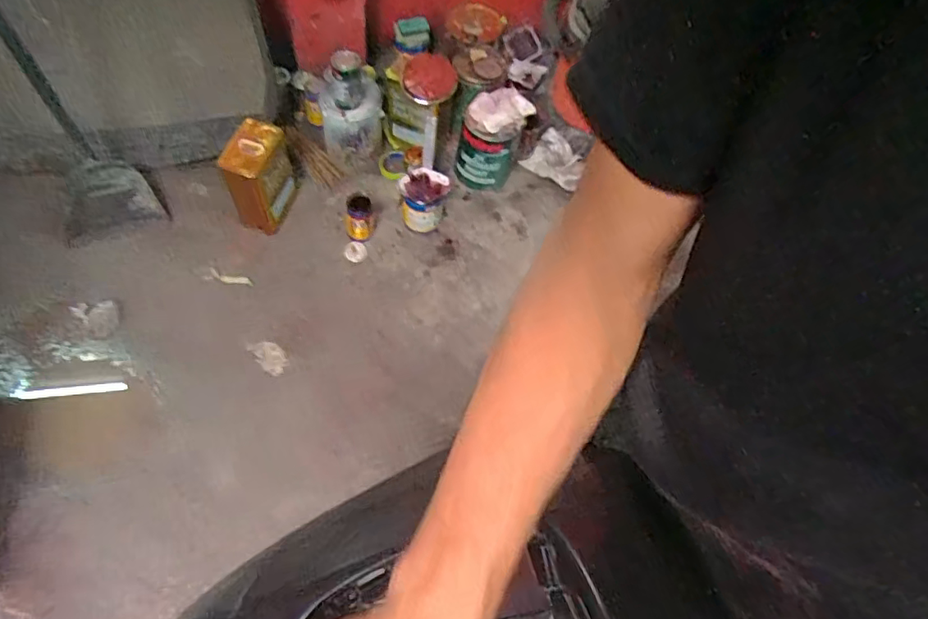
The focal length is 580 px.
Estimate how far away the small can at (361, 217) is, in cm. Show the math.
Edge pixels: (359, 192), (359, 242)
Physical size ≈ 13.5 cm
Apparent size = 242 - 192 = 50 px
Depth = focal length × physical size / apparent size = 580 × 13.5 / 50 = 156.6 cm
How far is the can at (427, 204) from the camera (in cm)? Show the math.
Edge pixels: (423, 167), (423, 233)
Physical size ≈ 18.3 cm
Apparent size = 233 - 167 = 66 px
Depth = focal length × physical size / apparent size = 580 × 18.3 / 66 = 160.8 cm
